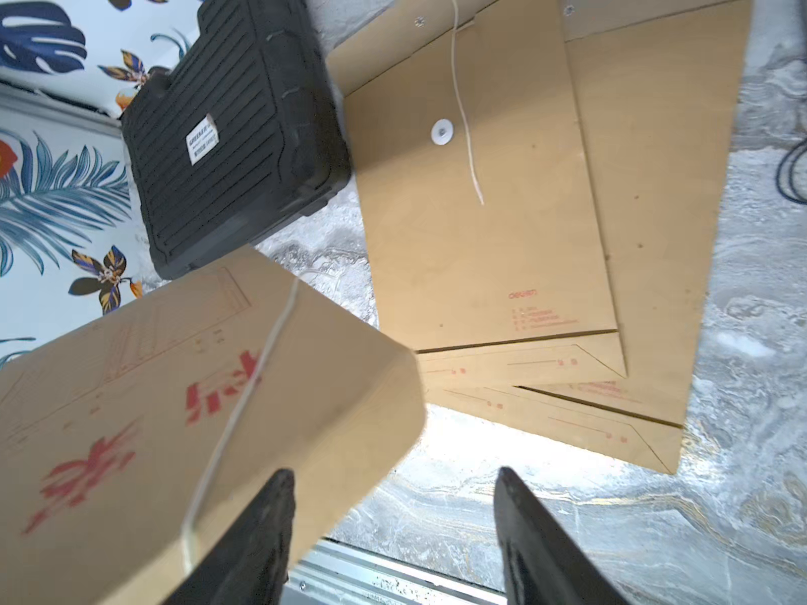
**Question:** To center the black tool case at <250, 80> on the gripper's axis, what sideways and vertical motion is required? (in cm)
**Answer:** 17 cm to the left and 12 cm up

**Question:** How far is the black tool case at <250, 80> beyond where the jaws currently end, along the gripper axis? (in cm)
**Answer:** 39 cm

